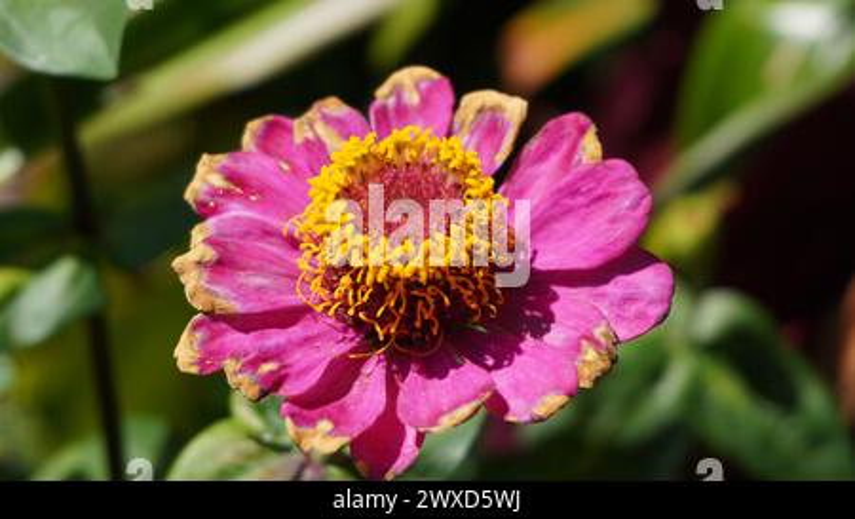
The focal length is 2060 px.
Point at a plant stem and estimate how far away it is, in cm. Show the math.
Pixel: (92, 249)
Edges: (61, 82), (118, 478)
Apparent size = sqrt((118 - 61)^2 + (478 - 82)^2) = 400 px
Actual size: about 6.1 cm
Distance from the camera = focal length * actual size / apparent size = 2060 * 6.1 / 400 = 31.4 cm
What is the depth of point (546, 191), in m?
0.261
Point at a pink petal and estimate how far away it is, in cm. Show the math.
Pixel: (265, 352)
Edges: (175, 352), (356, 348)
Apparent size = sqrt((356 - 175)^2 + (352 - 348)^2) = 181 px
Actual size: about 2.2 cm
Distance from the camera = focal length * actual size / apparent size = 2060 * 2.2 / 181 = 25.0 cm
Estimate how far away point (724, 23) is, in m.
0.415
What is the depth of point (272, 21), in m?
0.418
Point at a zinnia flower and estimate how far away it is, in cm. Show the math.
Pixel: (413, 310)
Edges: (185, 284), (664, 265)
Apparent size = sqrt((664 - 185)^2 + (284 - 265)^2) = 479 px
Actual size: about 6.0 cm
Distance from the camera = focal length * actual size / apparent size = 2060 * 6.0 / 479 = 25.8 cm
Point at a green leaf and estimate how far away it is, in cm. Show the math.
Pixel: (232, 457)
Edges: (179, 455), (303, 461)
Apparent size = sqrt((303 - 179)^2 + (461 - 455)^2) = 124 px
Actual size: about 1.7 cm
Distance from the camera = focal length * actual size / apparent size = 2060 * 1.7 / 124 = 28.2 cm
